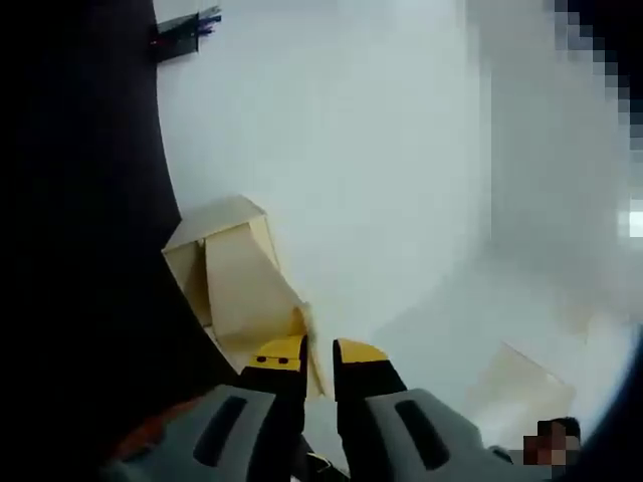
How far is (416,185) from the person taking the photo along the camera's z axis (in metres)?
0.685

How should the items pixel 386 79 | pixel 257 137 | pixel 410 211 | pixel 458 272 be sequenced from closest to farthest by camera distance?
pixel 257 137
pixel 386 79
pixel 410 211
pixel 458 272

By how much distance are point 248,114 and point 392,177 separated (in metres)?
0.451

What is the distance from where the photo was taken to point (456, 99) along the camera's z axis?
653 mm

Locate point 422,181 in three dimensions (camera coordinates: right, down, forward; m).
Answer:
(0.351, -0.216, 0.692)

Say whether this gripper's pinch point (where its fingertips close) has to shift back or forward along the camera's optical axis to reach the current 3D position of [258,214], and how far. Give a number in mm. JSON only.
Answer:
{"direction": "forward", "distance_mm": 135}

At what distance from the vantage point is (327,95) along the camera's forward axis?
0.440 m

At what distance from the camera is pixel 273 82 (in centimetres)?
36.7

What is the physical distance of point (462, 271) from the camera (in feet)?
3.491

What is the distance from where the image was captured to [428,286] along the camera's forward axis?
988 millimetres

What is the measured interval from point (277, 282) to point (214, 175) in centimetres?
35.0

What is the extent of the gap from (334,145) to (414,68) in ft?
1.572

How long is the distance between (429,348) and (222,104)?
1.052m

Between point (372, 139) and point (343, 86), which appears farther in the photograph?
point (372, 139)

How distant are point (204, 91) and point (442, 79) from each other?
857 mm

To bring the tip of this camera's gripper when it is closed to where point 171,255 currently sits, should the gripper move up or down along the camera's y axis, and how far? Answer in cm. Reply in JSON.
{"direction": "up", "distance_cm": 3.3}

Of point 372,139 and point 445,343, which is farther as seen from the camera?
point 445,343

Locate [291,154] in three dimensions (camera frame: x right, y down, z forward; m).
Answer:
(-0.077, -0.198, 0.453)

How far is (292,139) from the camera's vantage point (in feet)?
1.447

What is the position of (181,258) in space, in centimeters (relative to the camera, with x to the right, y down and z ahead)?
(-17.9, 2.2, 22.1)

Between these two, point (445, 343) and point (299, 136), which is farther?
point (445, 343)

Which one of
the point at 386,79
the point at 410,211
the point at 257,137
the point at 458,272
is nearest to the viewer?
the point at 257,137

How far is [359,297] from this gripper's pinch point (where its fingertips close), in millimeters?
641

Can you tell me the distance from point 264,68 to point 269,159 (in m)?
0.221

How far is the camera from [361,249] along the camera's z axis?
2.155 ft

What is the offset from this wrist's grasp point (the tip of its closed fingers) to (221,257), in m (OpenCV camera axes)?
(-0.097, -0.035, 0.063)

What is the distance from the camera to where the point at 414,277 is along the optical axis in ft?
2.887
